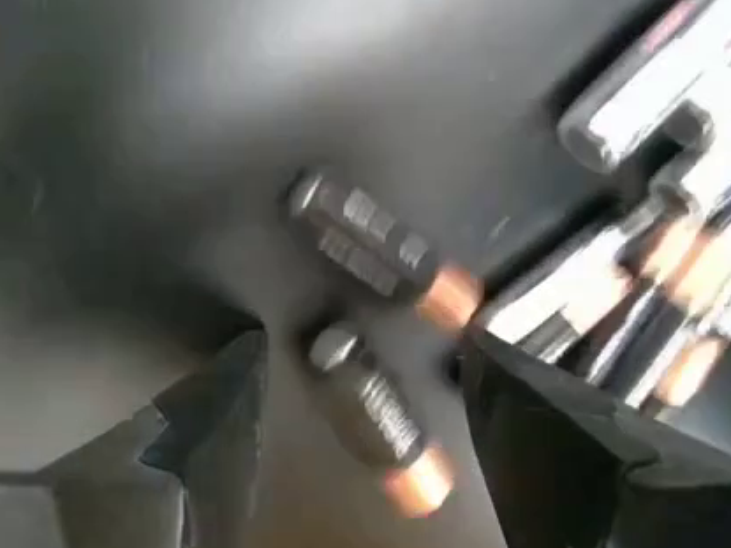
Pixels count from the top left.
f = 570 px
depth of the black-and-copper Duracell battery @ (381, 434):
11.7 cm
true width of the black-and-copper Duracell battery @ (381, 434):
1.7 cm
